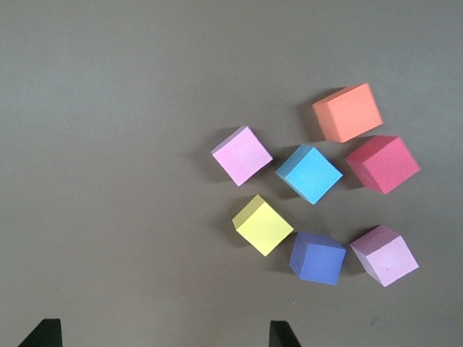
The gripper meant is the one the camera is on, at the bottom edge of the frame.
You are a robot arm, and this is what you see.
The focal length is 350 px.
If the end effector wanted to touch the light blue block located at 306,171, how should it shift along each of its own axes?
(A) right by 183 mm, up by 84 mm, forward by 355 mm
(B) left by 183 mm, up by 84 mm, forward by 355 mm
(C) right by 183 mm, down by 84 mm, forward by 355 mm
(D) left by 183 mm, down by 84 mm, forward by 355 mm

(A) right by 183 mm, up by 84 mm, forward by 355 mm

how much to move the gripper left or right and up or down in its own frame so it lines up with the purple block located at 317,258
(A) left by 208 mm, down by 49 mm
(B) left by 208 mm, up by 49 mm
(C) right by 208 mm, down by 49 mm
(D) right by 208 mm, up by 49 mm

(C) right by 208 mm, down by 49 mm

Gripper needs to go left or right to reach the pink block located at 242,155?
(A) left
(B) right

(B) right

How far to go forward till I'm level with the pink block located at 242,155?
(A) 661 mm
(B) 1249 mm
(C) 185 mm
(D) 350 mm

(D) 350 mm

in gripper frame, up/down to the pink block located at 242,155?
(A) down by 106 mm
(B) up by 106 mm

(B) up by 106 mm

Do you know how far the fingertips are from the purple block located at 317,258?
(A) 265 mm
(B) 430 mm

(B) 430 mm

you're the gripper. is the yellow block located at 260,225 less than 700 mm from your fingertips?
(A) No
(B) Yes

(B) Yes

